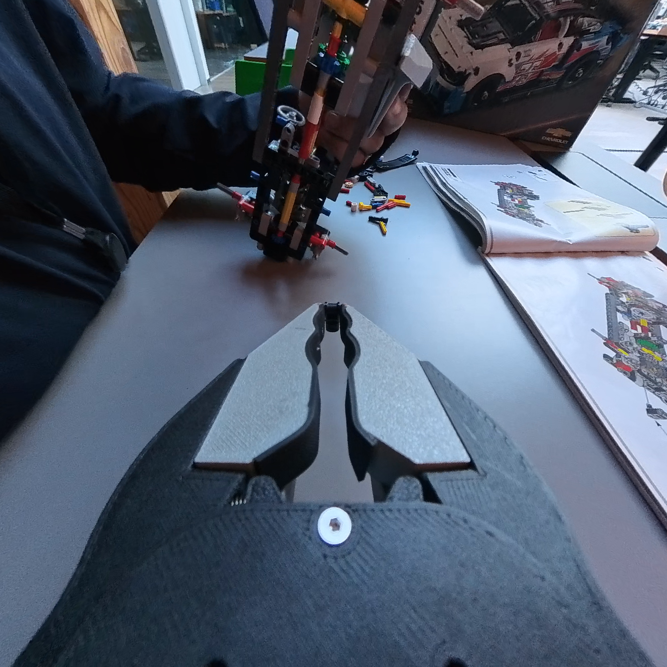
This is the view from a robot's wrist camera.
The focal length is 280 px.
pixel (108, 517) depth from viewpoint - 54 mm
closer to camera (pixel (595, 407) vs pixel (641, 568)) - pixel (641, 568)
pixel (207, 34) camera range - 4255 mm
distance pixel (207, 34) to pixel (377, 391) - 6480 mm
